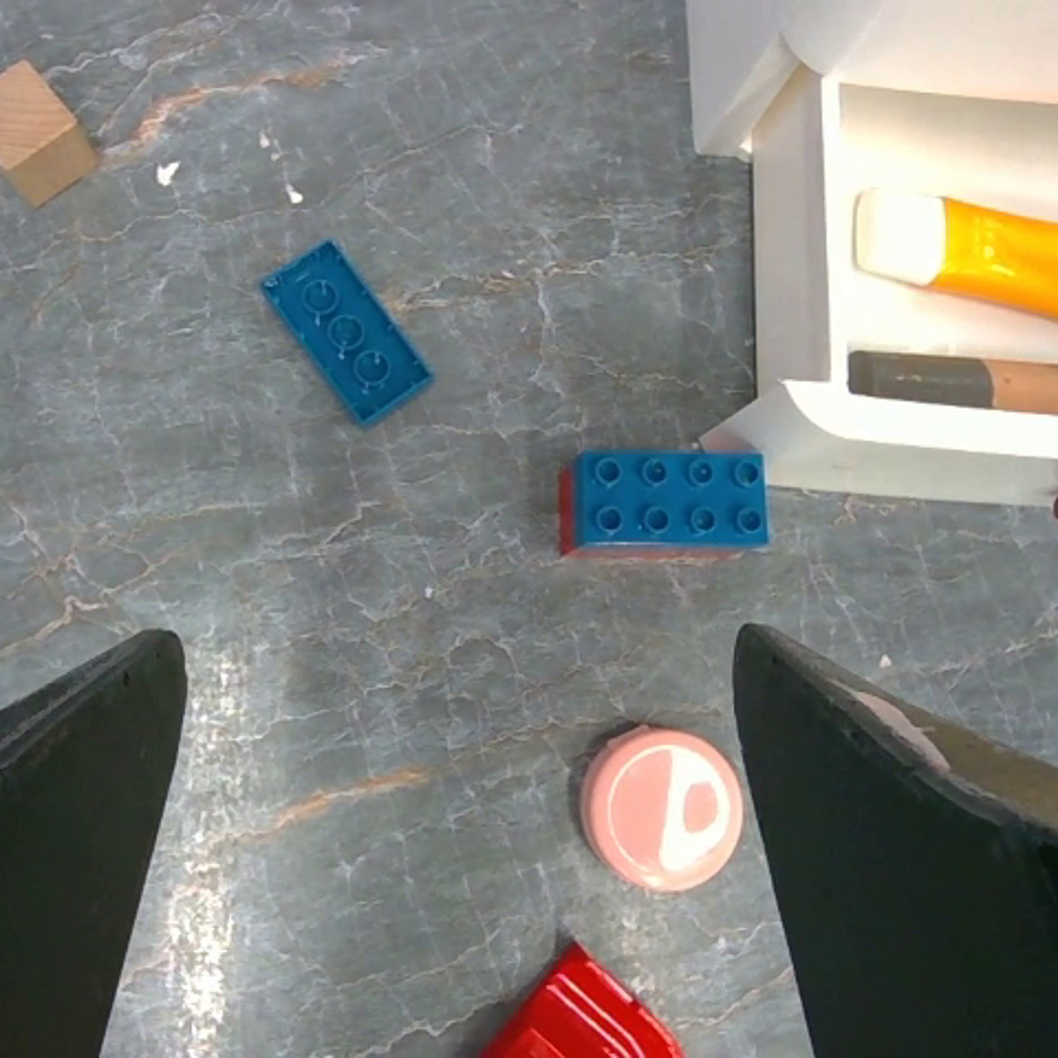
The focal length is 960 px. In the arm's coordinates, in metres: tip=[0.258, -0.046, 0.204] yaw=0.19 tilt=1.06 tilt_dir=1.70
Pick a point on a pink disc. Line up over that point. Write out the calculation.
Pink disc: pixel (655, 807)
Going straight down, the gripper lands at: (402, 681)
Gap right in the image ≈ 0.086 m
Gap up in the image ≈ -0.044 m
Image right, in the arm's axes = (cos(yaw), sin(yaw)) = (cos(0.19), sin(0.19)) = (0.982, 0.189)
Image up, in the arm's axes = (-sin(yaw), cos(yaw)) = (-0.189, 0.982)
Move = gap right · image right + gap up · image up = 0.086 · (0.982, 0.189) + (-0.044) · (-0.189, 0.982) = (0.093, -0.027) m
Target = tip + move = (0.258, -0.046) + (0.093, -0.027) = (0.351, -0.073) m
Distance to move = √(0.093² + (-0.027)²) = 0.097 m
Lined up before moving (within 0.02 m)? 0.097 ≥ 0.02, so no
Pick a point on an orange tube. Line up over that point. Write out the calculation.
Orange tube: pixel (1008, 245)
Going straight down, the gripper lands at: (402, 681)
Gap right in the image ≈ 0.224 m
Gap up in the image ≈ 0.159 m
Image right, in the arm's axes = (cos(yaw), sin(yaw)) = (cos(0.19), sin(0.19)) = (0.982, 0.189)
Image up, in the arm's axes = (-sin(yaw), cos(yaw)) = (-0.189, 0.982)
Move = gap right · image right + gap up · image up = 0.224 · (0.982, 0.189) + 0.159 · (-0.189, 0.982) = (0.190, 0.198) m
Target = tip + move = (0.258, -0.046) + (0.190, 0.198) = (0.448, 0.152) m
Distance to move = √(0.190² + 0.198²) = 0.274 m
Lined up before moving (within 0.02 m)? 0.274 ≥ 0.02, so no
